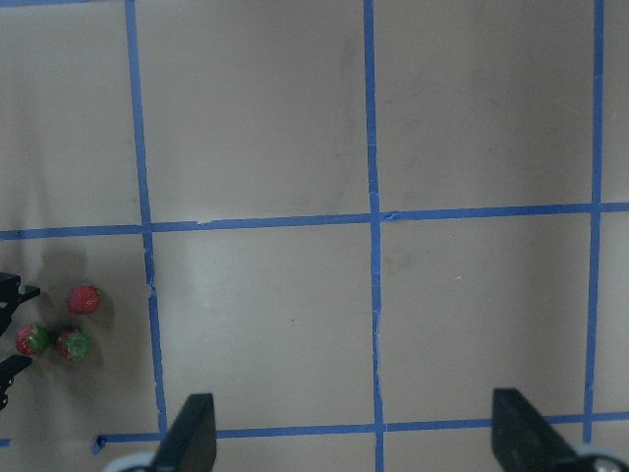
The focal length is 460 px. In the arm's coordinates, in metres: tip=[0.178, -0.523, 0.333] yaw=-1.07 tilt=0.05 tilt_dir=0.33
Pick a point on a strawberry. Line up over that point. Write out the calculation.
Strawberry: at (84, 297)
Where the gripper would land: (328, 275)
Offset right in the picture ~ -0.251 m
Offset up in the picture ~ -0.012 m
Picture right, in the arm's axes = (cos(yaw), sin(yaw)) = (cos(-1.07), sin(-1.07)) = (0.480, -0.877)
Picture up, in the arm's axes = (-sin(yaw), cos(yaw)) = (0.877, 0.480)
Move = offset right * picture right + offset up * picture up = -0.251 * (0.480, -0.877) + (-0.012) * (0.877, 0.480) = (-0.131, 0.214) m
Target = tip + move = (0.178, -0.523) + (-0.131, 0.214) = (0.047, -0.309) m
Length of the move = sqrt((-0.131)**2 + 0.214**2) = 0.251 m
Already lined up (within 0.02 m)? 0.251 >= 0.02, so no
